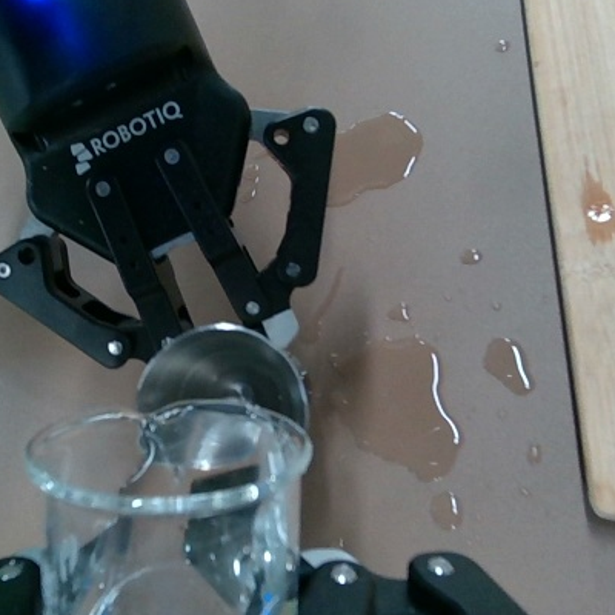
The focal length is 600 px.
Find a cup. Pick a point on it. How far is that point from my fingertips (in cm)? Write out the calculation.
Where the fingertips would meet: pixel (195, 520), depth: about 16.4 cm
Cup: pixel (171, 571), depth: about 9.9 cm
Ahead = object depth - fingertip depth = 9.9 - 16.4 = -6.5 cm
Right of the fingertips: about 0.0 cm
Down from the fingertips: about -1.5 cm
Total distance = sqrt(ahead^2 + right^2 + down^2) = sqrt((-6.5)^2 + 0.0^2 + (-1.5)^2) = 6.7 cm
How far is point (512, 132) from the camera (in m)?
0.293
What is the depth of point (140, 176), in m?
0.189
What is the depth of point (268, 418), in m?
0.152
